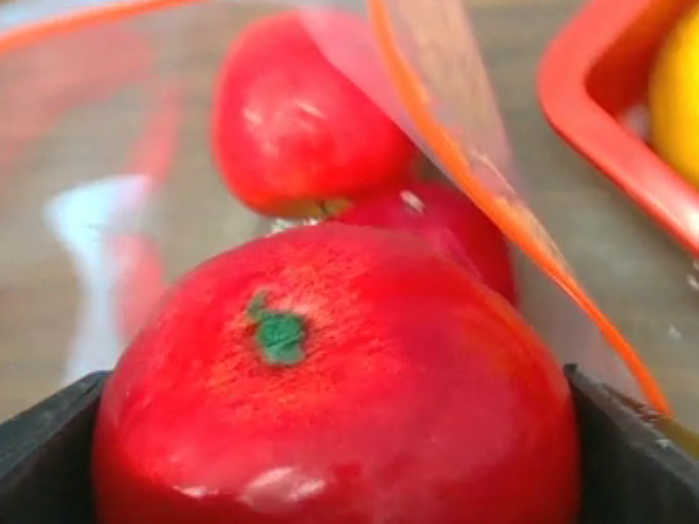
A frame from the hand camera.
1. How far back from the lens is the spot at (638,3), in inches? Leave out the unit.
9.6
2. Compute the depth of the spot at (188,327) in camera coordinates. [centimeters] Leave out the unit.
11.8
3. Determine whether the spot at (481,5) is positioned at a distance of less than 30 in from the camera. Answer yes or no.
Yes.
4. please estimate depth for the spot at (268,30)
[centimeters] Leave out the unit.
29.4
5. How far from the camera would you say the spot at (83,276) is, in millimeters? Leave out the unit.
393
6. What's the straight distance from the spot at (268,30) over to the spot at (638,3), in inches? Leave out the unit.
4.9
